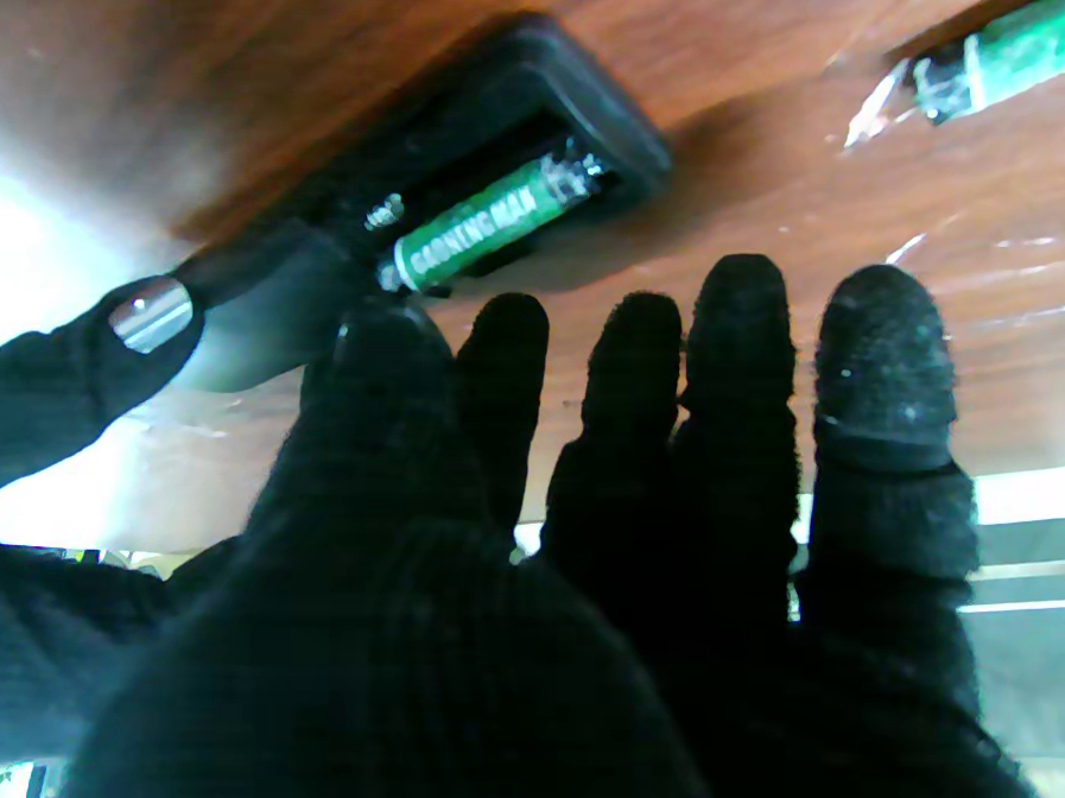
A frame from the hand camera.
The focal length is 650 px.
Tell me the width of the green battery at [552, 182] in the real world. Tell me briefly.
Somewhere near 1.1 centimetres.
